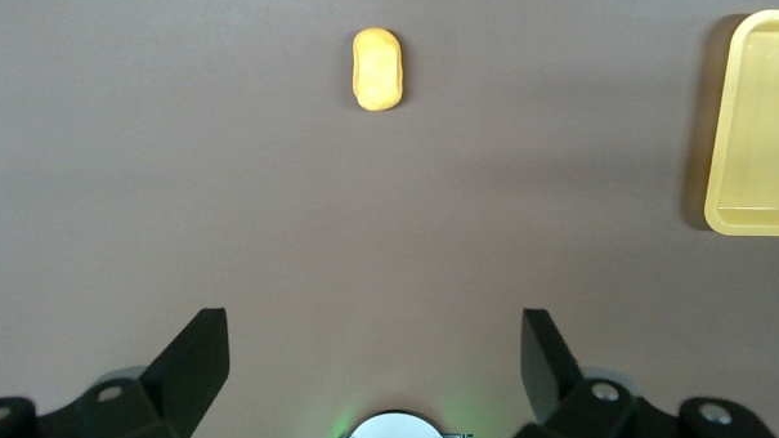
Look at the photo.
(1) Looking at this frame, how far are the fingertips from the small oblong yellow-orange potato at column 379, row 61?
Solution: 16.1 inches.
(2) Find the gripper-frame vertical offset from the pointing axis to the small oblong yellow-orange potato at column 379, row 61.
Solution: 5.1 inches up.
